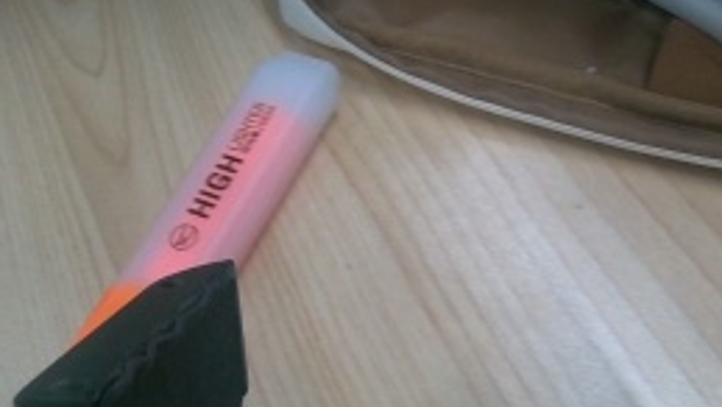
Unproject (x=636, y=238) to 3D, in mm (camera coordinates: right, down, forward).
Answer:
(71, 9, 147)

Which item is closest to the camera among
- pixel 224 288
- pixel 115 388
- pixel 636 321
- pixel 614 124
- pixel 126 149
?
pixel 115 388

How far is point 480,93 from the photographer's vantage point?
0.581 ft

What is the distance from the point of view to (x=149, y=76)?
209mm

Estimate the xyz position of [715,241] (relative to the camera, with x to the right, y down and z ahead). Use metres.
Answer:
(0.090, 0.009, 0.142)

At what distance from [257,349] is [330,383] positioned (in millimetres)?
21

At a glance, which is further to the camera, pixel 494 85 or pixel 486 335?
pixel 494 85

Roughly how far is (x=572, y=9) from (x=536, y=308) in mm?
96

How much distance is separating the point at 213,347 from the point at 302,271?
7.7 cm

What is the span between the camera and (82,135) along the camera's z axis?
20.1 cm

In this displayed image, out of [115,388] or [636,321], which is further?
[636,321]

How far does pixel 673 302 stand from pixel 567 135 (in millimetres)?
56

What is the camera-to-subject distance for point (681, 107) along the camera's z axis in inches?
6.07

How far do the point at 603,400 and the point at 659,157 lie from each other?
0.070m

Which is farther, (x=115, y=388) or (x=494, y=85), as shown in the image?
(x=494, y=85)

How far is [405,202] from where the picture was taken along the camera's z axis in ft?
0.544

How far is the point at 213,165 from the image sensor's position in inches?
6.55

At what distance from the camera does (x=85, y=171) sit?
193 mm

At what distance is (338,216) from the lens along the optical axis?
6.60 inches

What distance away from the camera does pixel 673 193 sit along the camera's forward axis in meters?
0.151

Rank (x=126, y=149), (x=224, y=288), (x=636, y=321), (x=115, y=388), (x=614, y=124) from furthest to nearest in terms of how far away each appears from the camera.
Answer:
1. (x=126, y=149)
2. (x=614, y=124)
3. (x=636, y=321)
4. (x=224, y=288)
5. (x=115, y=388)

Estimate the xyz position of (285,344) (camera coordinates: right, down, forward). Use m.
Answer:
(-0.018, 0.035, 0.151)
